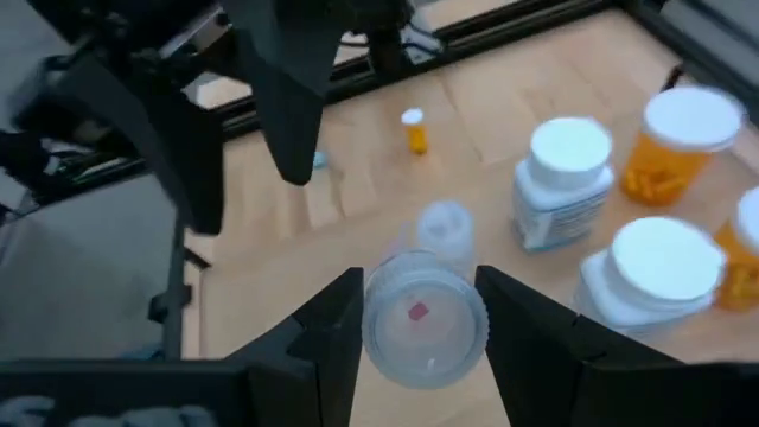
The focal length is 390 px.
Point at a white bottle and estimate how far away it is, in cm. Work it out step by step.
Position in the image: (649, 279)
Edge pixels: (624, 227), (671, 324)
Span in pixels = sqrt((671 - 624)^2 + (324 - 227)^2) = 108 px
Real span ≈ 4.6 cm
Depth = focal length * real span / span in pixels = 390 * 4.6 / 108 = 16.6 cm
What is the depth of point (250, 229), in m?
0.516
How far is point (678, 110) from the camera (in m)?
0.214
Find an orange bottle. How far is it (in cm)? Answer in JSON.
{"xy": [737, 236], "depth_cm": 18.1}
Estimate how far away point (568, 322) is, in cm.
7.1
